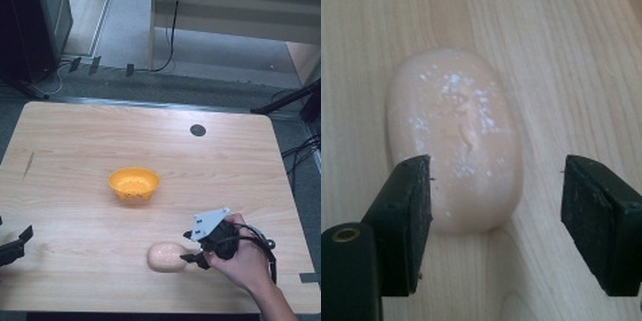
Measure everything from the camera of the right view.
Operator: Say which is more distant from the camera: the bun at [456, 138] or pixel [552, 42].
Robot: Pixel [552, 42] is further away.
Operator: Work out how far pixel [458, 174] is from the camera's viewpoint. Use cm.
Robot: Approximately 12.8 cm.
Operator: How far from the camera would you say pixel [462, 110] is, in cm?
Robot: It's about 13.6 cm away.
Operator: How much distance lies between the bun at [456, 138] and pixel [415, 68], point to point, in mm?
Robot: Looks like 40 mm.
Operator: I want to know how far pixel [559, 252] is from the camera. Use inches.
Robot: Maybe 5.6 in.
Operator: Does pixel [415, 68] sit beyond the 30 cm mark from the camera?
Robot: No.
